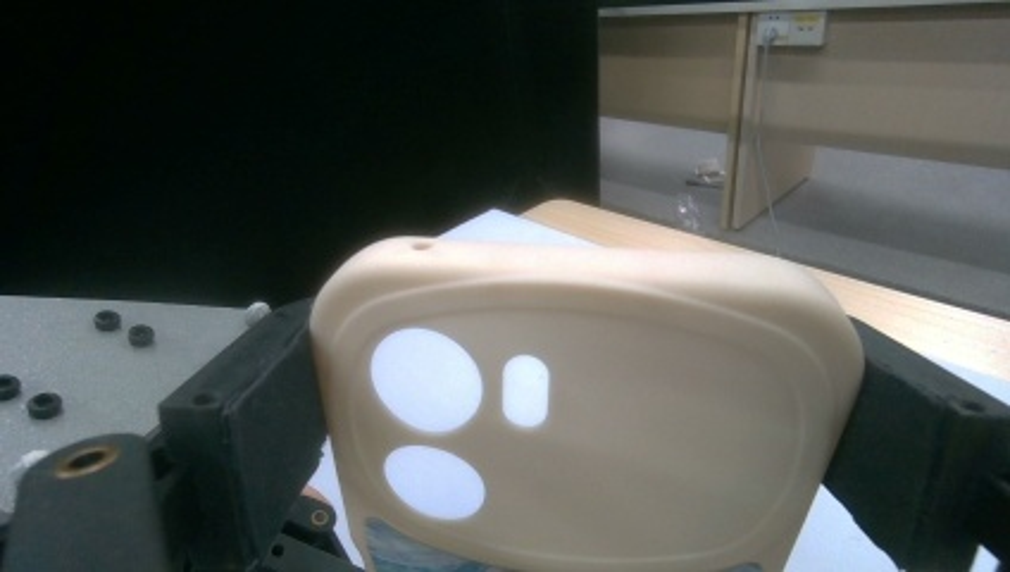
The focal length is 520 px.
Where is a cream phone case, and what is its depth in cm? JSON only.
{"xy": [587, 399], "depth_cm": 7.9}
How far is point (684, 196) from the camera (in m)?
2.008
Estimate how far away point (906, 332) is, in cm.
36.6
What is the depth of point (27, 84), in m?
0.592
